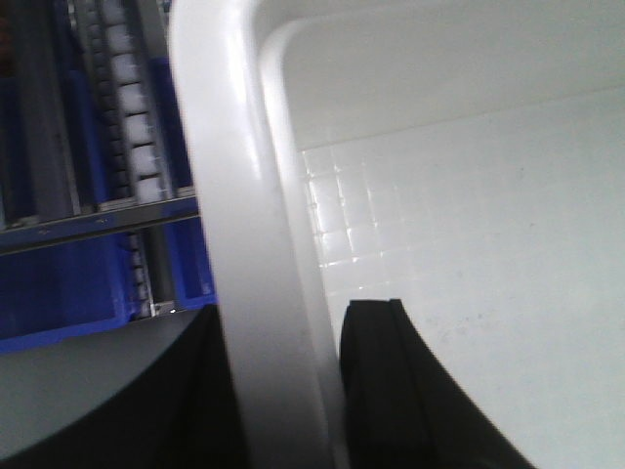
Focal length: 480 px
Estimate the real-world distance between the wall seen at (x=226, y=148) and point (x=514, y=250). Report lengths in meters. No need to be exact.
0.26 meters
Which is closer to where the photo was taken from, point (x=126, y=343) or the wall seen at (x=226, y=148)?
The wall seen at (x=226, y=148)
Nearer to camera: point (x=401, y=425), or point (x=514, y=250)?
Point (x=401, y=425)
